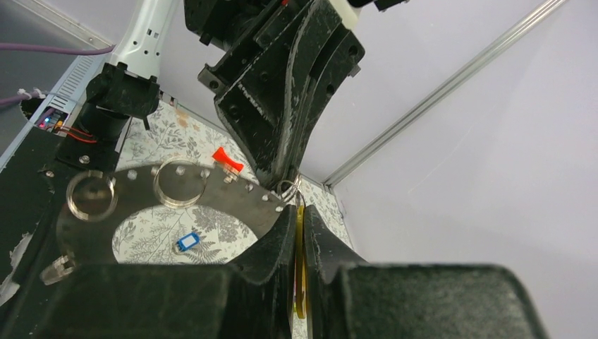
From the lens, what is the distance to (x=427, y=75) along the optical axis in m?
0.947

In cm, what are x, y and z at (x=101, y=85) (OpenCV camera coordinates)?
(-29.4, -12.9, 44.5)

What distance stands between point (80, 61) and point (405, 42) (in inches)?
31.27

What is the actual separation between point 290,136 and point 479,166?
0.804m

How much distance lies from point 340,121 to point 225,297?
100.4 cm

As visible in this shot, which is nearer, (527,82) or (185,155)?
(185,155)

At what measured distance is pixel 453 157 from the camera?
875mm

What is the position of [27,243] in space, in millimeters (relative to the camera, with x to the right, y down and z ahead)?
(-328, 84, 361)

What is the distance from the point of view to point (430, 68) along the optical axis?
929mm

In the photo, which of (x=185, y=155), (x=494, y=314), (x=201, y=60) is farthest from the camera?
(x=201, y=60)

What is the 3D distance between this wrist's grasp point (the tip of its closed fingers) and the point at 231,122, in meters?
0.084

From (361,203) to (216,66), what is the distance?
0.909 meters

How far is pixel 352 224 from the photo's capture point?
1.051m

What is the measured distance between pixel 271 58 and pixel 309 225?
0.422ft

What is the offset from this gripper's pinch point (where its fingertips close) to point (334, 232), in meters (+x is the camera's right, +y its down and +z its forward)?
(0.103, 0.168, 0.803)

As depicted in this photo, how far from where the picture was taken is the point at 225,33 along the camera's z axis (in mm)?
301

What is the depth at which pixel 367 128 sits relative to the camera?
1.049m

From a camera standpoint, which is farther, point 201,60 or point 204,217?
point 201,60

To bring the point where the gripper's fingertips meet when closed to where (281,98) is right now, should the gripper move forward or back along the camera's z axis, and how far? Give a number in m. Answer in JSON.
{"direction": "forward", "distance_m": 0.042}

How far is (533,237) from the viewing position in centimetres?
66.5

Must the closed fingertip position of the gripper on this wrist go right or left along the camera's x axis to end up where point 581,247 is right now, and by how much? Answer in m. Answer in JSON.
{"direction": "right", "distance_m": 0.560}

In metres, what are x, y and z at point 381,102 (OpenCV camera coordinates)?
(0.256, -0.229, 0.983)

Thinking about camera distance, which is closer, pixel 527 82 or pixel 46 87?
pixel 46 87

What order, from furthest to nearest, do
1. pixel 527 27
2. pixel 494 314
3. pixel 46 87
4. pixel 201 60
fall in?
pixel 527 27 → pixel 201 60 → pixel 46 87 → pixel 494 314

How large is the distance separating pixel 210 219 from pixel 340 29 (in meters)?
0.489

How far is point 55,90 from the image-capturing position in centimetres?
52.5

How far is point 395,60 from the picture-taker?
2.919ft
